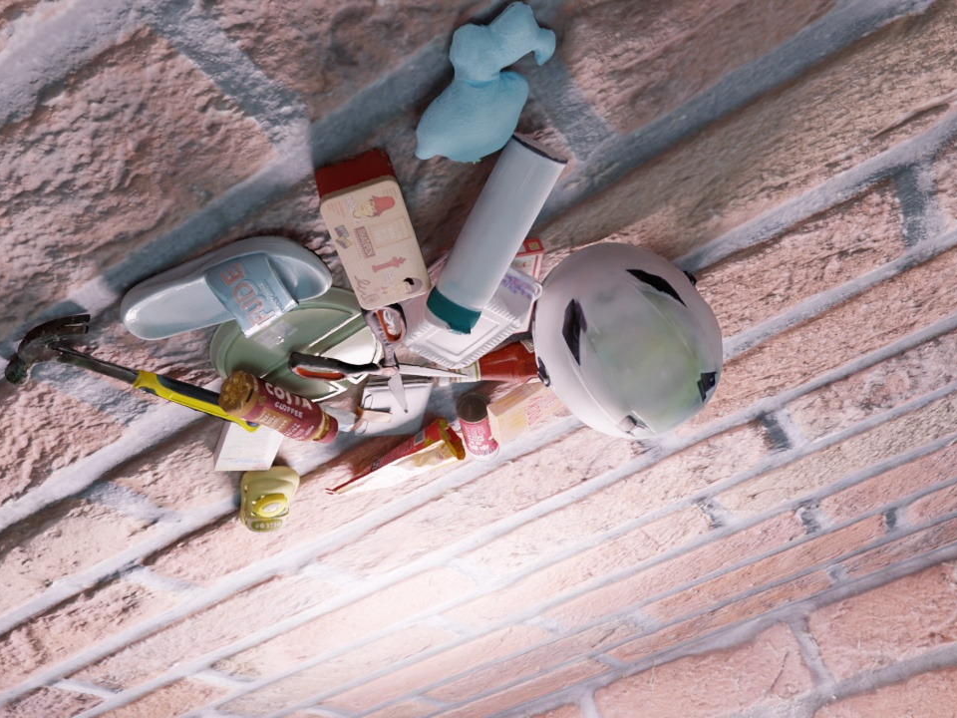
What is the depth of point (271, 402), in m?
1.167
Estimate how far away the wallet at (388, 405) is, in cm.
131.4
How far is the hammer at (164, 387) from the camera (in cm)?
114.0
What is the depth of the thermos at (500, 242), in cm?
98.5
